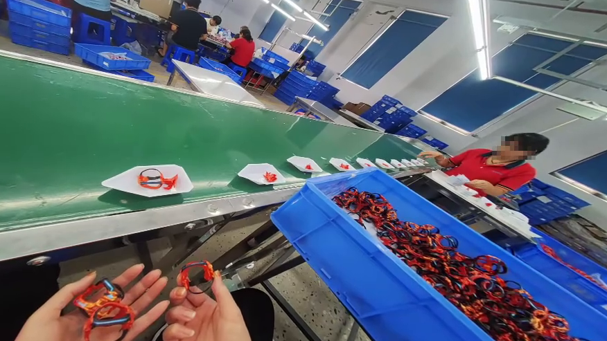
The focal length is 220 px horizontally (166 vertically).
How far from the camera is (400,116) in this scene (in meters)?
7.470

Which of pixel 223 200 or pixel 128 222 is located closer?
pixel 128 222

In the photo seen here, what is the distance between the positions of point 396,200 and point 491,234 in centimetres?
177.6

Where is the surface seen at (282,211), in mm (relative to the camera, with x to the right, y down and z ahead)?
(-42, 102, 428)

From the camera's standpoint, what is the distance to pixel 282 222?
1.415 ft

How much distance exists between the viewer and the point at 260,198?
1.791 ft

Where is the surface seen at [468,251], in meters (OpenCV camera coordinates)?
(0.366, 0.246, 0.673)

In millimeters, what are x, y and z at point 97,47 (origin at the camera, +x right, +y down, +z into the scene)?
(-2150, -1741, 1646)

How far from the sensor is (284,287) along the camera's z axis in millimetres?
1173

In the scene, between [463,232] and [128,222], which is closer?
[128,222]

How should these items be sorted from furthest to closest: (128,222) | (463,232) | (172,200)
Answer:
1. (463,232)
2. (172,200)
3. (128,222)

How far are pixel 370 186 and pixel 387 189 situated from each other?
40 mm

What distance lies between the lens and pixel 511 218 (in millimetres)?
1796

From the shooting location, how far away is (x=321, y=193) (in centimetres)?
37.4

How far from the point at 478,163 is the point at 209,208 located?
234.2 centimetres

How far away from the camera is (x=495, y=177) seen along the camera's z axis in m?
2.124

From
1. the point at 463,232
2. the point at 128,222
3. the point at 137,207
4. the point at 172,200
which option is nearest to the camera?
the point at 128,222

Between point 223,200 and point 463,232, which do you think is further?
point 463,232

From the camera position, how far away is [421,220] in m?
0.673

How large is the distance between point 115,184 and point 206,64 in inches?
117.77

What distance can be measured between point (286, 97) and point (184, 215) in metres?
4.959

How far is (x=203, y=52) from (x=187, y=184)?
4.676 metres

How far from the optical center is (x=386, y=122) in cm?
707.4
